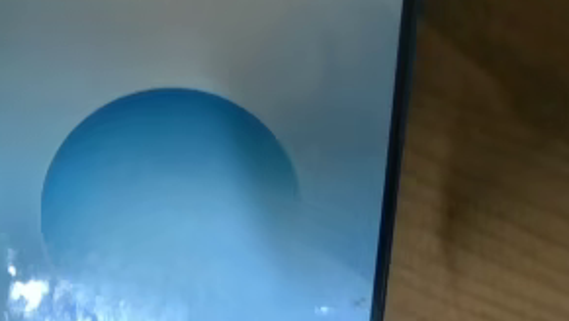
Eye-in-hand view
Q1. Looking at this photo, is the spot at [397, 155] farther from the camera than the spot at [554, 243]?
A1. No

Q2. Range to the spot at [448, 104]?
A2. Looks like 11.9 centimeters.

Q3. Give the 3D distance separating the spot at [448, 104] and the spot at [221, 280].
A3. Approximately 5.1 centimeters.

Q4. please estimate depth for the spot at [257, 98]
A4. Roughly 10.3 centimeters.

